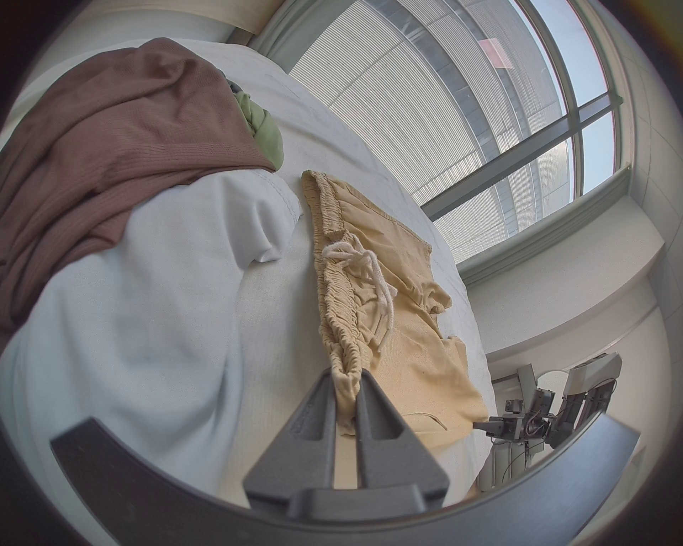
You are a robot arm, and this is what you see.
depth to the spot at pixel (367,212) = 30.8 centimeters.
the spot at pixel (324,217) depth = 20.0 centimeters.
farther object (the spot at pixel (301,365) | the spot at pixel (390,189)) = The spot at pixel (390,189).
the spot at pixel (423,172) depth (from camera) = 117.6 centimeters.
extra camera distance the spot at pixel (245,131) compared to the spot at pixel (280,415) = 4.0 centimeters.
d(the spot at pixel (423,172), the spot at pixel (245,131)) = 138.1 centimeters.
